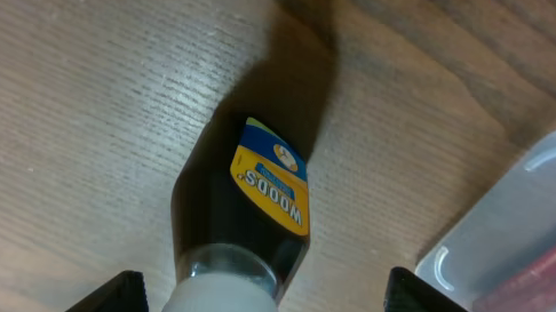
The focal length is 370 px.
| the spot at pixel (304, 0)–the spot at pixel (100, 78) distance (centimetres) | 9.6 |
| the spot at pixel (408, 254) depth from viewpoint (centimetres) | 20.3 |
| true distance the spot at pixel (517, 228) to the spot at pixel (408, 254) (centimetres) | 5.3 |
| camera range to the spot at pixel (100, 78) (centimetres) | 16.2 |
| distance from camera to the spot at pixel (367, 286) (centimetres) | 21.6 |
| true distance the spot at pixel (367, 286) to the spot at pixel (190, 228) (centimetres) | 14.3 |
